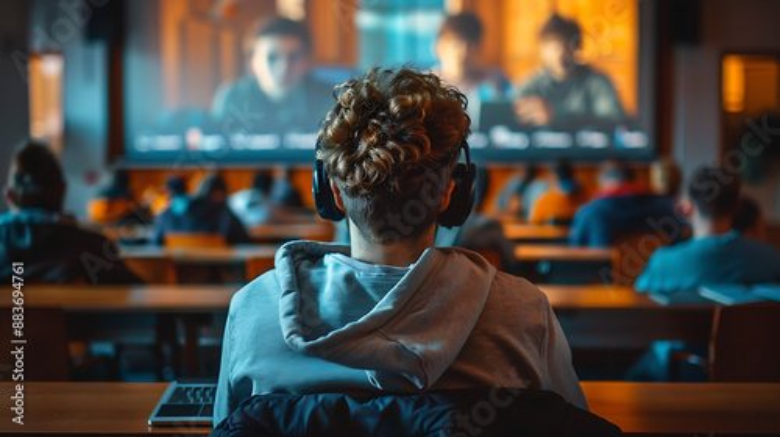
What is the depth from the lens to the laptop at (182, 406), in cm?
136.9
